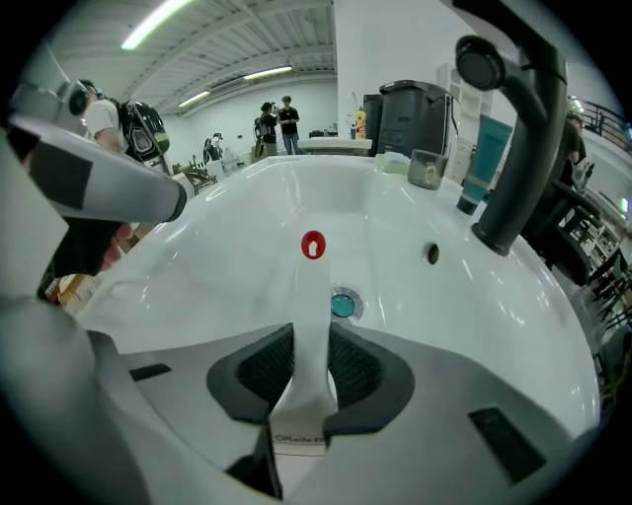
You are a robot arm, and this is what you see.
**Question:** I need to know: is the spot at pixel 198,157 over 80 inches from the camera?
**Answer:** Yes.

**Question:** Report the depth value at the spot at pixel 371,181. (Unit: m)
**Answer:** 0.283 meters.

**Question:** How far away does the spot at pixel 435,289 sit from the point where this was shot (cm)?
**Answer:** 11.1 centimeters.

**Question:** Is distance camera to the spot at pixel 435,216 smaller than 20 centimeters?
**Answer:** Yes.

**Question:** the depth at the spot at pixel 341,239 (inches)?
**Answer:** 11.0 inches.

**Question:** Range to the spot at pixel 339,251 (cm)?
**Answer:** 26.0 centimeters.

